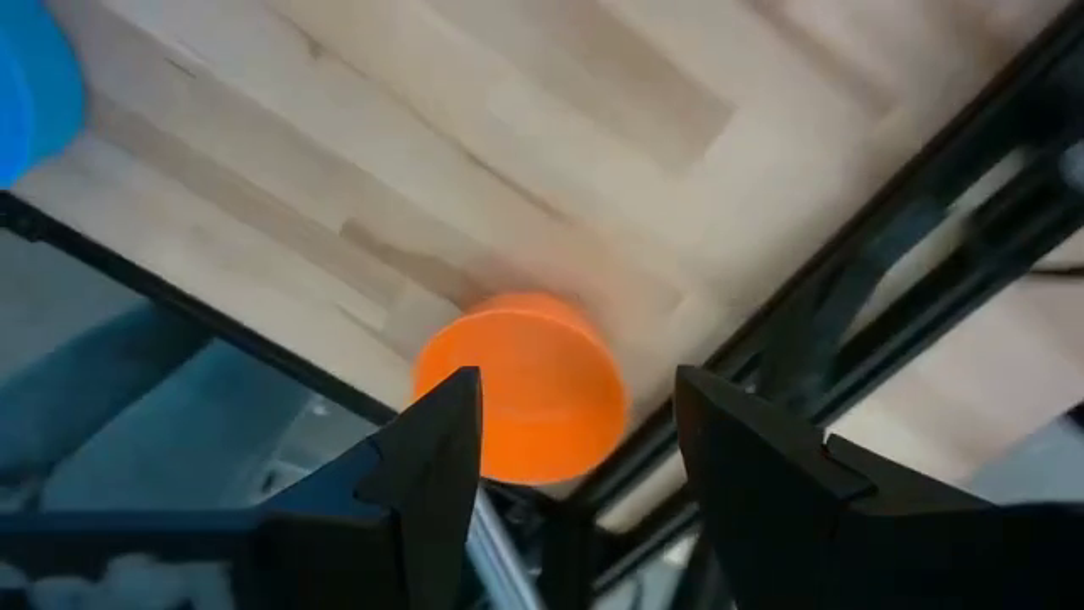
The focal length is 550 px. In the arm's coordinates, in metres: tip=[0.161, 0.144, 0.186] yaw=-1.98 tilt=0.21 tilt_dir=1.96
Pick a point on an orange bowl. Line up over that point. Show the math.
Orange bowl: at (554, 399)
Spot straight below the gripper: (619, 154)
Error right in the image ≈ -0.029 m
Error up in the image ≈ -0.144 m
Image right, in the arm's axes = (cos(yaw), sin(yaw)) = (cos(-1.98), sin(-1.98)) = (-0.398, -0.917)
Image up, in the arm's axes = (-sin(yaw), cos(yaw)) = (0.917, -0.398)
Move = error right × image right + error up × image up = -0.029 × (-0.398, -0.917) + (-0.144) × (0.917, -0.398) = (-0.121, 0.084) m
Target = tip + move = (0.161, 0.144) + (-0.121, 0.084) = (0.040, 0.228) m
Length of the move = √((-0.121)² + 0.084²) = 0.147 m
Lined up to begin with (within 0.02 m)? 0.147 ≥ 0.02, so no
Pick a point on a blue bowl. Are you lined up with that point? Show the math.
Blue bowl: at (43, 100)
Spot straight below the gripper: (619, 154)
Error right in the image ≈ -0.273 m
Error up in the image ≈ 0.026 m
Image right, in the arm's axes = (cos(yaw), sin(yaw)) = (cos(-1.98), sin(-1.98)) = (-0.398, -0.917)
Image up, in the arm's axes = (-sin(yaw), cos(yaw)) = (0.917, -0.398)
Move = error right × image right + error up × image up = -0.273 × (-0.398, -0.917) + 0.026 × (0.917, -0.398) = (0.132, 0.240) m
Target = tip + move = (0.161, 0.144) + (0.132, 0.240) = (0.293, 0.384) m
Length of the move = √(0.132² + 0.240²) = 0.274 m
Lined up (within 0.02 m)? 0.274 ≥ 0.02, so no
